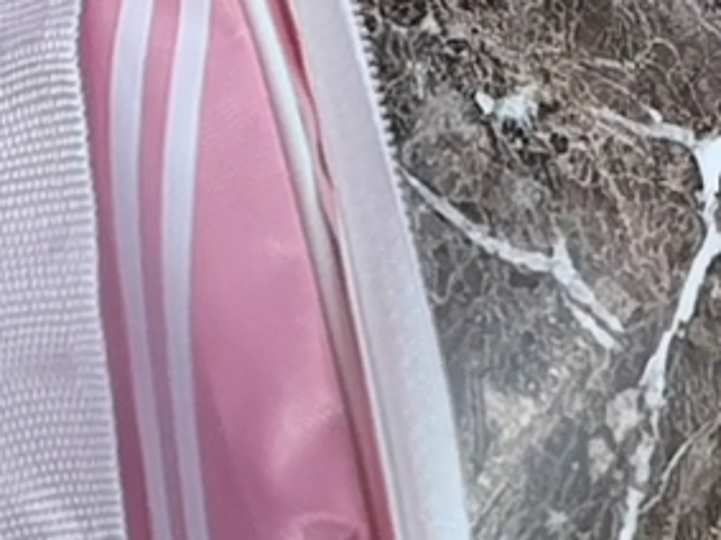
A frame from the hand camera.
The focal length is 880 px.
Compared with pixel (80, 319), is pixel (574, 441) closer to the camera? no
Who's closer to the camera, pixel (521, 449) or pixel (75, 21)? pixel (75, 21)
Depth estimate for pixel (459, 261), please. (Unit: inches) 8.3
How far apart, point to point, are pixel (100, 103) and pixel (80, 319), in inches? 1.5
Looking at this photo, what's the depth of pixel (100, 103), in inches? 5.6
the camera and pixel (42, 416) less than 2.9 inches apart? no
Give me the direct distance from pixel (521, 449) to pixel (42, 416). (Unit: inches) 4.7
Report the point-to-point distance between pixel (574, 441) and pixel (75, 21). (Unit: inches) 5.9
